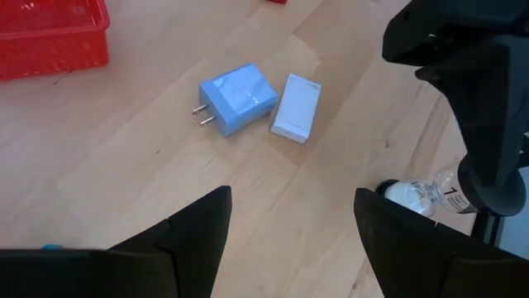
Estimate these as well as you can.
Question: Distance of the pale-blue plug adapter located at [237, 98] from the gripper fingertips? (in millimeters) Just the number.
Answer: 140

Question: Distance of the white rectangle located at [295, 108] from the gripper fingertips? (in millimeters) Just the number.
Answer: 159

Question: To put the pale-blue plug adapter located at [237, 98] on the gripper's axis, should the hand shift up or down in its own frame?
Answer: up

